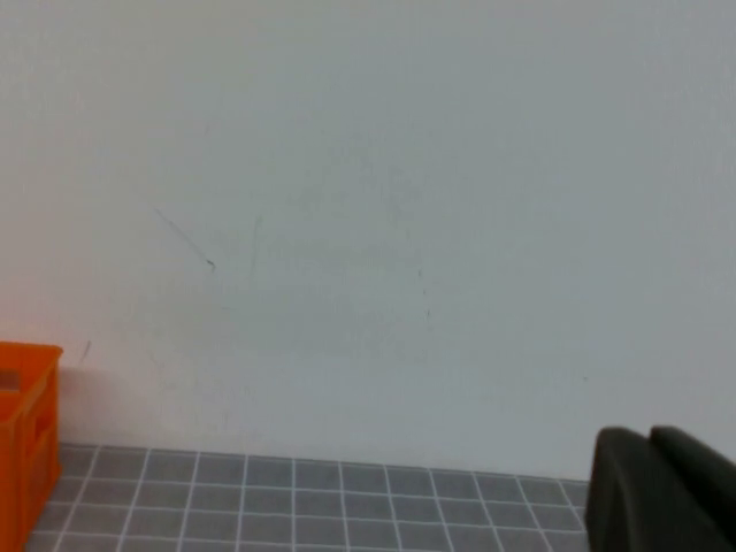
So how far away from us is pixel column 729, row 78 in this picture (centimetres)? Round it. ~63 cm
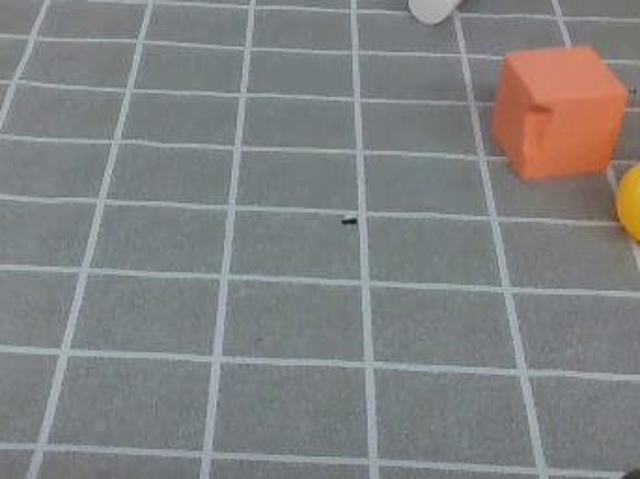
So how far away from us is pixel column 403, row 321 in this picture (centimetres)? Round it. ~40 cm
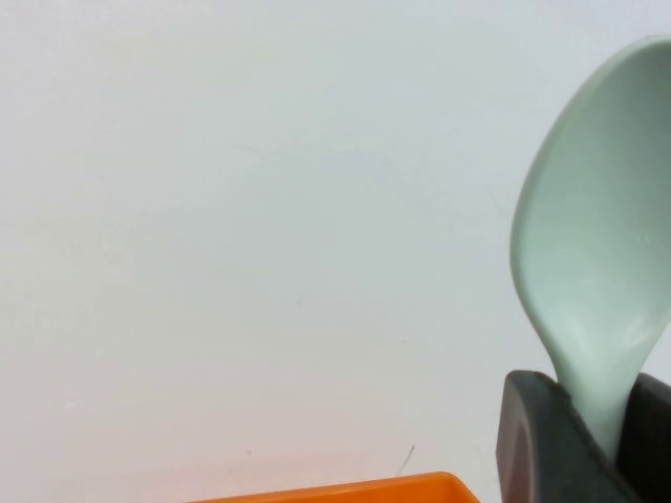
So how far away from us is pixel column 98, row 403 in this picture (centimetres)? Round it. ~36 cm
